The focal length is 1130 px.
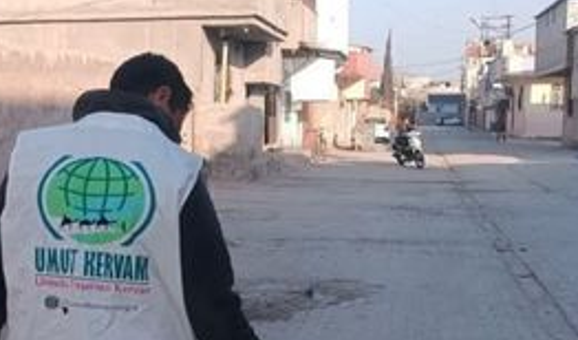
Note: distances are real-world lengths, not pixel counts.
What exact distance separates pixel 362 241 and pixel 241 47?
54.4 feet

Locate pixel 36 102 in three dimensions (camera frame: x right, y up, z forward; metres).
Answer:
(-2.59, 0.70, 11.48)

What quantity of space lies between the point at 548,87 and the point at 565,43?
14.1 metres

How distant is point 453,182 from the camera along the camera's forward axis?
27537 mm

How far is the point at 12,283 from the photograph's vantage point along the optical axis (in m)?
2.74

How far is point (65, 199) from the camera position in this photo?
8.68 feet

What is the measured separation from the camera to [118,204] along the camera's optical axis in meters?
2.62

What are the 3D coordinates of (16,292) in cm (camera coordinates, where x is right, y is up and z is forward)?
(-67, -30, 273)

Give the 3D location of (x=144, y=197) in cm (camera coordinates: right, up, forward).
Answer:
(-34, -6, 262)

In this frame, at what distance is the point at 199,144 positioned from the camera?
2387cm

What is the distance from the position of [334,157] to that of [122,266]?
127 ft

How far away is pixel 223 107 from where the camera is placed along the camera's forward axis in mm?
24100

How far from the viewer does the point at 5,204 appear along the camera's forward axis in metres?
2.73

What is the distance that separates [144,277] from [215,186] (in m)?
20.2

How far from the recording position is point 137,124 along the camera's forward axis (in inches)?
108

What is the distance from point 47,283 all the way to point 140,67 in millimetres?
649

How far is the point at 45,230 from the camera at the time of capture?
266 cm

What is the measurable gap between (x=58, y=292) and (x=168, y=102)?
2.05ft
